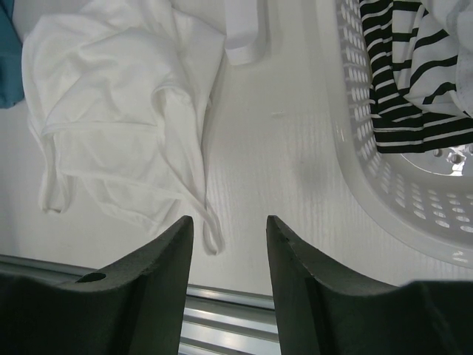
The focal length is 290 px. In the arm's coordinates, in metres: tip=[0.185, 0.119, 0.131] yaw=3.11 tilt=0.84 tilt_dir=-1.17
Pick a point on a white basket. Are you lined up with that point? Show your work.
White basket: pixel (424, 207)
Spot straight below the gripper: (289, 187)
Error right in the image ~ 0.095 m
Error up in the image ~ 0.002 m
Image right, in the arm's axes = (cos(yaw), sin(yaw)) = (cos(3.11), sin(3.11)) = (-1.000, 0.032)
Image up, in the arm's axes = (-sin(yaw), cos(yaw)) = (-0.032, -1.000)
Move = error right * image right + error up * image up = 0.095 * (-1.000, 0.032) + 0.002 * (-0.032, -1.000) = (-0.095, 0.001) m
Goal = tip + move = (0.185, 0.119) + (-0.095, 0.001) = (0.090, 0.120) m
Length of the move = sqrt((-0.095)**2 + 0.001**2) = 0.095 m
Lined up (within 0.02 m)? 0.095 >= 0.02, so no
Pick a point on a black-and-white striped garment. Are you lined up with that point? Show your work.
Black-and-white striped garment: pixel (406, 129)
Spot straight below the gripper: (289, 187)
Error right in the image ~ 0.086 m
Error up in the image ~ 0.049 m
Image right, in the arm's axes = (cos(yaw), sin(yaw)) = (cos(3.11), sin(3.11)) = (-1.000, 0.032)
Image up, in the arm's axes = (-sin(yaw), cos(yaw)) = (-0.032, -1.000)
Move = error right * image right + error up * image up = 0.086 * (-1.000, 0.032) + 0.049 * (-0.032, -1.000) = (-0.088, -0.046) m
Goal = tip + move = (0.185, 0.119) + (-0.088, -0.046) = (0.097, 0.073) m
Length of the move = sqrt((-0.088)**2 + (-0.046)**2) = 0.099 m
Lined up (within 0.02 m)? 0.099 >= 0.02, so no
